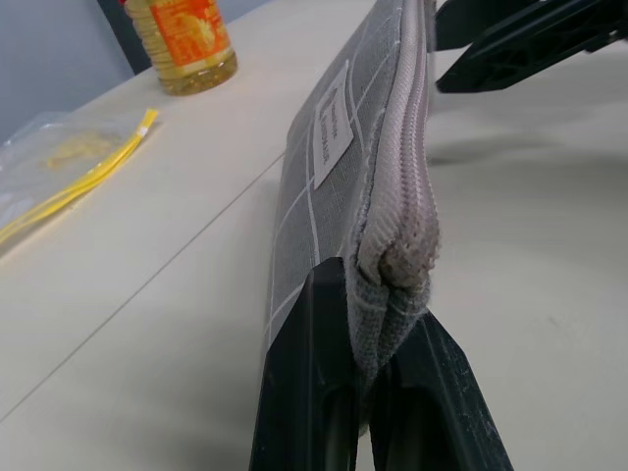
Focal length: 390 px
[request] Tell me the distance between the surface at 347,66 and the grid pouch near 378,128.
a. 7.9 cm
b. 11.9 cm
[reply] a
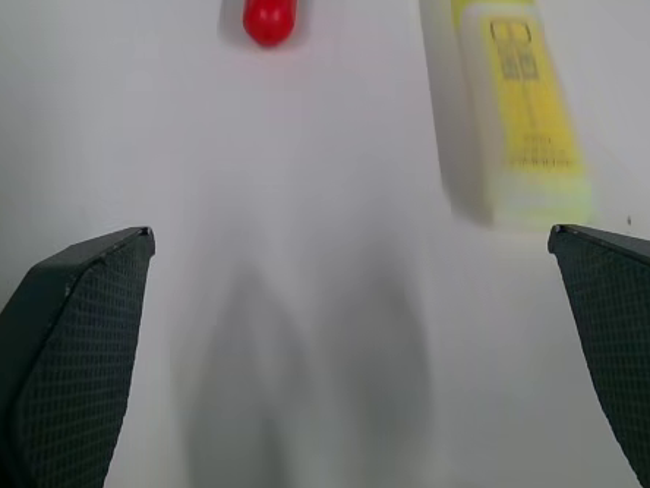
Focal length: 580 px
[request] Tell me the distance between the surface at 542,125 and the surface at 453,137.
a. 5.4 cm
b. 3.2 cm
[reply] b
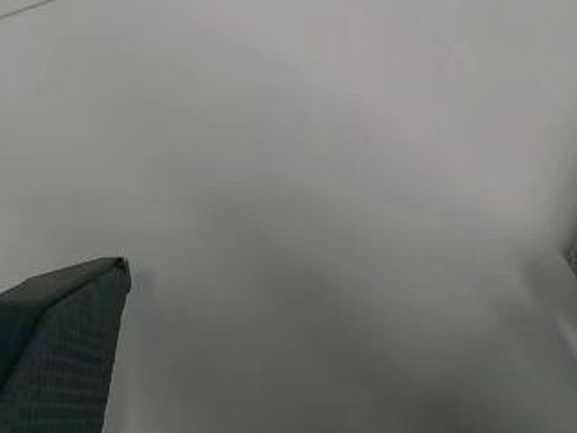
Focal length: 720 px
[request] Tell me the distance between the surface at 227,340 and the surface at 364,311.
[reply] 2.2 cm
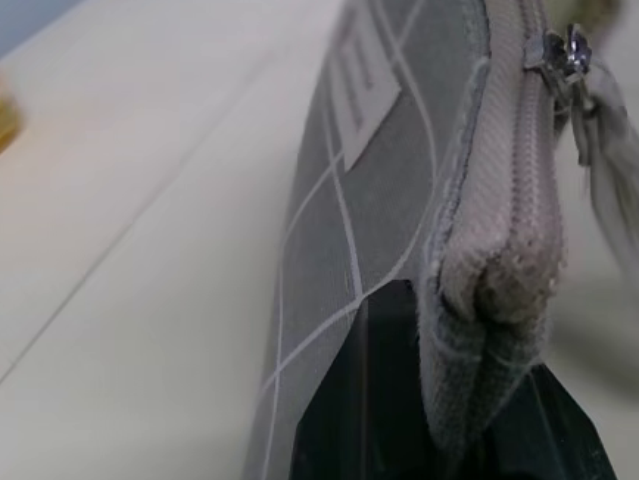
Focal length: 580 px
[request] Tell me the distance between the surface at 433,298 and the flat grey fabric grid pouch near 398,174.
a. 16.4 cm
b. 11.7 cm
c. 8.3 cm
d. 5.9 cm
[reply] d
